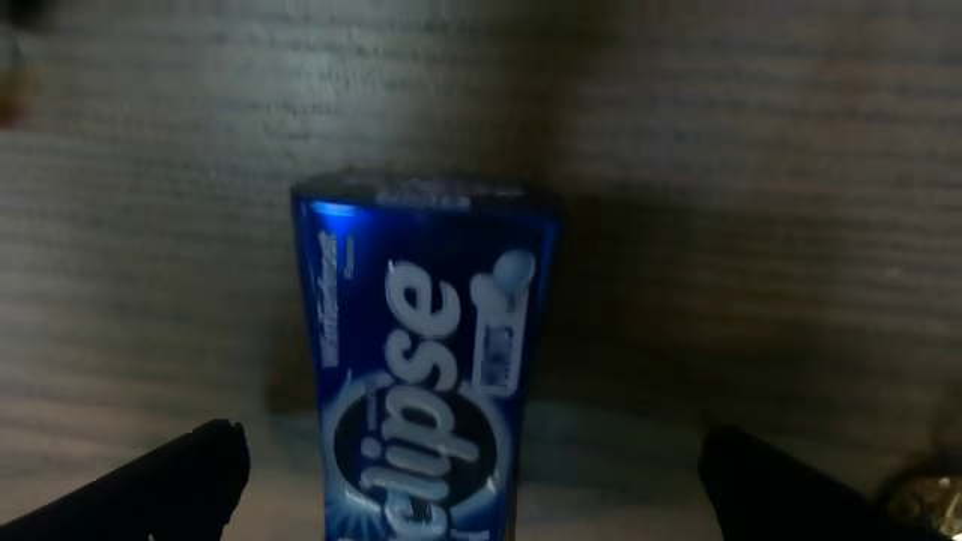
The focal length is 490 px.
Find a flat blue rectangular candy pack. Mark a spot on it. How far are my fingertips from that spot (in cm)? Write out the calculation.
Where the fingertips would meet: pixel (479, 426), depth ≈ 9.9 cm
Flat blue rectangular candy pack: pixel (424, 346), depth ≈ 7.1 cm
Ahead = object depth - fingertip depth = 7.1 - 9.9 = -2.8 cm
Right of the fingertips ≈ -0.8 cm
Down from the fingertips ≈ -2.0 cm
Distance = √(ahead² + right² + down²) = √((-2.8)² + (-0.8)² + (-2.0)²) = 3.5 cm
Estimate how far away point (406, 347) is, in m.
0.071
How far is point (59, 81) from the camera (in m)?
0.084
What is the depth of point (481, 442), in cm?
7.5
